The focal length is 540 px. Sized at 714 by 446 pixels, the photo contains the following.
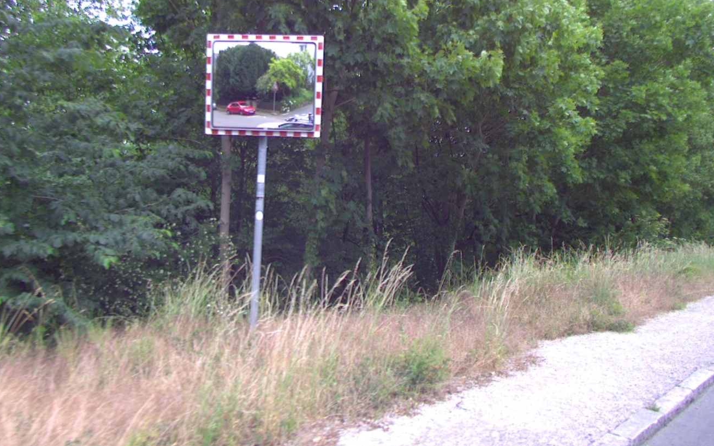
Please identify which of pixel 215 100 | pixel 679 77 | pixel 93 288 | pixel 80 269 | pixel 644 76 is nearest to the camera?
pixel 215 100

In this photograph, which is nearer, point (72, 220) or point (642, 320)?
point (72, 220)

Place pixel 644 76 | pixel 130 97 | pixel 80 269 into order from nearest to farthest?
pixel 80 269 < pixel 130 97 < pixel 644 76

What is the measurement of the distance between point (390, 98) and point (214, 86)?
3015 mm

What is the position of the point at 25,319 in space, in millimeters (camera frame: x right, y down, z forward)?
(-6704, 1893, 10206)

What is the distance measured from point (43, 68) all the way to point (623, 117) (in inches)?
548

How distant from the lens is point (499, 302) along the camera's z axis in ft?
26.8

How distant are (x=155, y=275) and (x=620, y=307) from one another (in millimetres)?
7026

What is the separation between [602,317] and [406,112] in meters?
3.85

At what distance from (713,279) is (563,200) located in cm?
380

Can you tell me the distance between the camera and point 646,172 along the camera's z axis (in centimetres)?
1734

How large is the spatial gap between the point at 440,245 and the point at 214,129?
12.3 meters

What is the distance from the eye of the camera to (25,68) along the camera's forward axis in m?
4.73

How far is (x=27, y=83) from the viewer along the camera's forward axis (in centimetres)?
496

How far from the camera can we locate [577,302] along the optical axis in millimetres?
8233

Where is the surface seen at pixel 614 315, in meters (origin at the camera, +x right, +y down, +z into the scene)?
(3.52, 1.23, 8.11)

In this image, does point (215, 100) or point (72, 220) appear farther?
point (72, 220)

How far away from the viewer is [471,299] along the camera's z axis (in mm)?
8314

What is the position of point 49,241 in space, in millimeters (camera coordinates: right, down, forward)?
(-3186, 183, 5245)

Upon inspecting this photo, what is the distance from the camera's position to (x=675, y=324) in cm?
864

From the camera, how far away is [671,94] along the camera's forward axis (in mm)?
15544

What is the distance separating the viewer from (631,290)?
405 inches

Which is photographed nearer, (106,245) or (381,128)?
(106,245)
